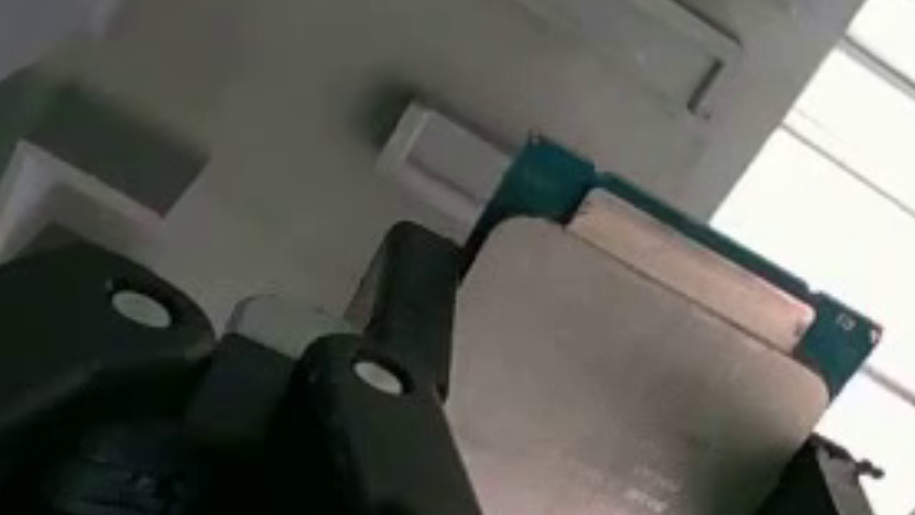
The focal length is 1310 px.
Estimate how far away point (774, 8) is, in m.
0.286
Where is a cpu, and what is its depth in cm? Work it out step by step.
Pixel: (642, 414)
Endpoints: (459, 281), (757, 500)
Span in pixels = √((757 − 459)² + (500 − 281)²) = 370 px
True span ≈ 4.2 cm
Distance from the camera = focal length × true span / span in pixels = 1310 × 4.2 / 370 = 14.9 cm
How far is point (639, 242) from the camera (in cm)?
13.4
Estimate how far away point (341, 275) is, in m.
0.318
